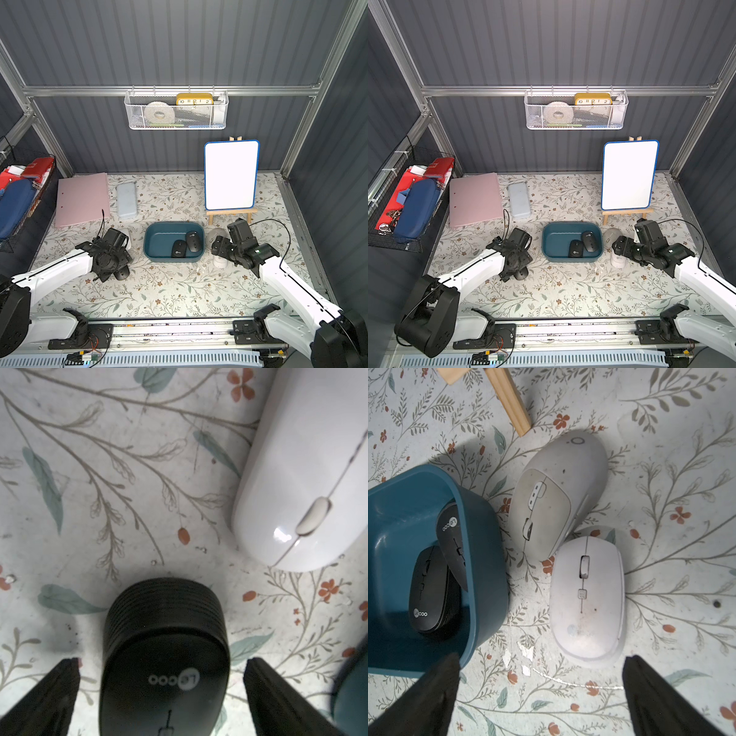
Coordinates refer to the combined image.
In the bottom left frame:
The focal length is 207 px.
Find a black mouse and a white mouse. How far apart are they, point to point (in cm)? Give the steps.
Black mouse: pixel (164, 673), depth: about 8.0 cm
White mouse: pixel (324, 472), depth: about 7.8 cm
Difference across the image: about 9.4 cm
Depth difference = 8.0 - 7.8 = 0.2 cm
Straight-line distance = sqrt(difference across the image^2 + depth difference^2) = sqrt(9.4^2 + 0.2^2) = 9.4 cm
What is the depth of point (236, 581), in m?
0.11
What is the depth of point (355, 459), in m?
0.08
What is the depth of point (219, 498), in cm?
10.2
